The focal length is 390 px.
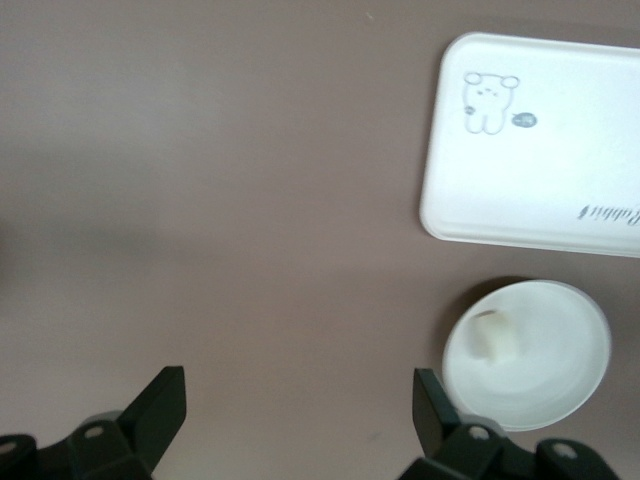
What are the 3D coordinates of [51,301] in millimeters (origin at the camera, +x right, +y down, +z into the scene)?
(-334, 70, 473)

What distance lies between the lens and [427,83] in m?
0.420

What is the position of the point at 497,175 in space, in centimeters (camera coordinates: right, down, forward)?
(19.8, -7.8, 43.8)

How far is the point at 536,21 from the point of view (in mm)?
407

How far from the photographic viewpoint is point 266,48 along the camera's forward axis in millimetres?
411

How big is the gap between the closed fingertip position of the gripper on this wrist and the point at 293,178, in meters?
0.311

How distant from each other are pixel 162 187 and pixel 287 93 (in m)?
0.177

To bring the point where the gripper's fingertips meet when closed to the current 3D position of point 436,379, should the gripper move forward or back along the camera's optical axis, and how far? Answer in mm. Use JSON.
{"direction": "back", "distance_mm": 28}

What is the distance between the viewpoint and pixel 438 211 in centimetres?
44.7

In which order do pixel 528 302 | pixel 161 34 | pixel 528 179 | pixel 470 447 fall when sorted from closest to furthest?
pixel 470 447
pixel 161 34
pixel 528 179
pixel 528 302

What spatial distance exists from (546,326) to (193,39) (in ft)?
1.739

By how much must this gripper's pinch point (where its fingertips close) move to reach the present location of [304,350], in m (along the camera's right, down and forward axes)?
(-0.013, 0.072, 0.327)

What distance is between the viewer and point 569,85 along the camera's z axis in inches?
16.44

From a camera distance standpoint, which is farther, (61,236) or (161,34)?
(61,236)

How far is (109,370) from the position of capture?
0.494 metres

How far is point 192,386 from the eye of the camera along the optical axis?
0.501m

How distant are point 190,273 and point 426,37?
1.234ft

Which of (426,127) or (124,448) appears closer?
(124,448)

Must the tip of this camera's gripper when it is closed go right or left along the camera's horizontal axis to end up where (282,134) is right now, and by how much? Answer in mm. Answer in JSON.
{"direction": "left", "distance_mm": 35}

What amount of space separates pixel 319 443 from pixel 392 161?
0.382 m

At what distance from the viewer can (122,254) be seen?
460mm

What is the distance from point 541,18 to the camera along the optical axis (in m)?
0.406

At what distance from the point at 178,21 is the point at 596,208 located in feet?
1.678

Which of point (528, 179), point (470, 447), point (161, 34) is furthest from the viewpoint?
point (528, 179)

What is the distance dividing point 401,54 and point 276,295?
0.307m

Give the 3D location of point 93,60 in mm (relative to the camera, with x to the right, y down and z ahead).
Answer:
(-246, -197, 412)
